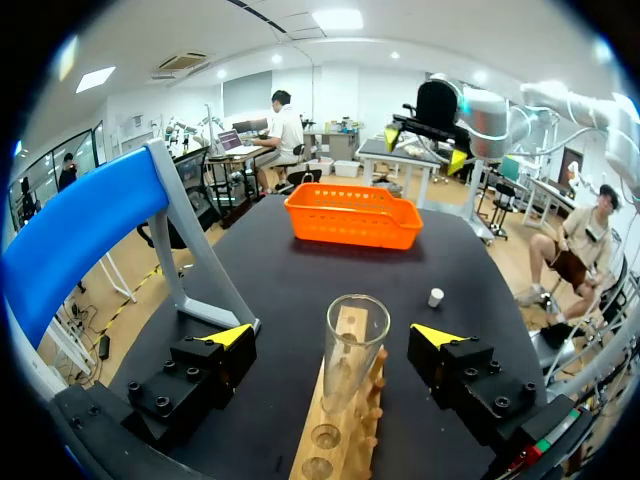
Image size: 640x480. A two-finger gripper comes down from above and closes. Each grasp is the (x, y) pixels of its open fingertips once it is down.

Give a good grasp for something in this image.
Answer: [[423, 296], [444, 307]]

